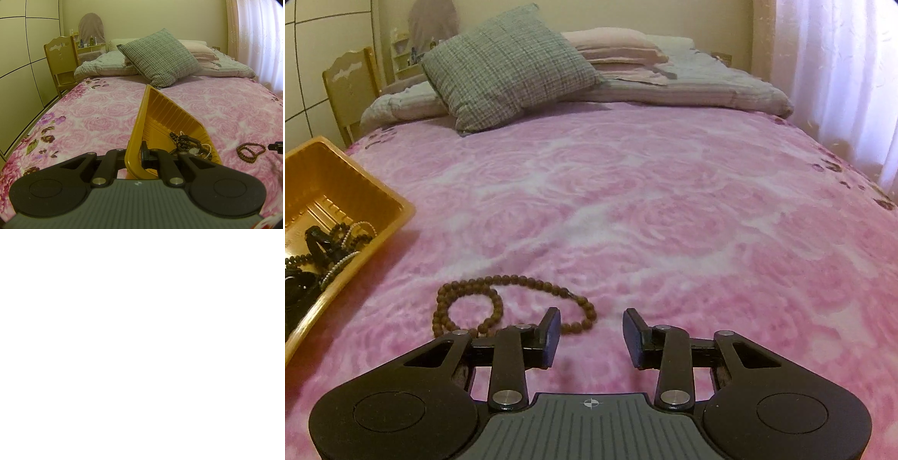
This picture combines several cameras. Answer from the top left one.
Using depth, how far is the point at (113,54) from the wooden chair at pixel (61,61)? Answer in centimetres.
58.6 cm

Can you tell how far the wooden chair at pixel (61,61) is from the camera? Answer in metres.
1.123 m

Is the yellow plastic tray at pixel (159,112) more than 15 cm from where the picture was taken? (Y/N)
Y

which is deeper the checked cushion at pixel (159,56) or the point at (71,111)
the checked cushion at pixel (159,56)

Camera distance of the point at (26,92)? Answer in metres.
1.102 m

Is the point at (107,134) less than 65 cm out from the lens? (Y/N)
Y

